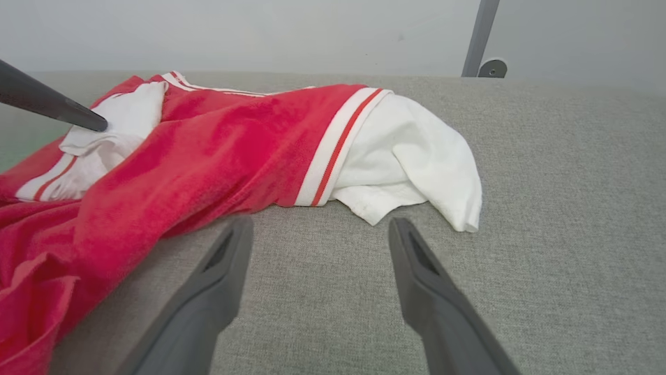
- camera depth of the point at <81, 185>: 21.4 centimeters
- depth at the point at <609, 340>: 18.4 centimeters
- nearer of the point at <100, 92> and the point at <599, 280>: the point at <599, 280>
